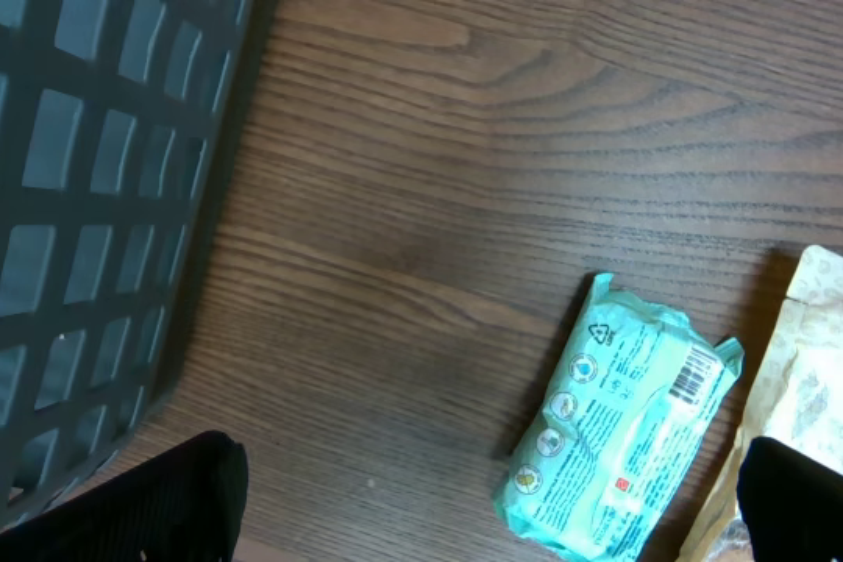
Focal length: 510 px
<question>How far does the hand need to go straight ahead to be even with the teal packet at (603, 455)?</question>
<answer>100 millimetres</answer>
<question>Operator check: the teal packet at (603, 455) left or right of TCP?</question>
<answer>Right</answer>
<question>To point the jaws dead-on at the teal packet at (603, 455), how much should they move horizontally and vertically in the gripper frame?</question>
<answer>Right 53 millimetres, down 98 millimetres</answer>
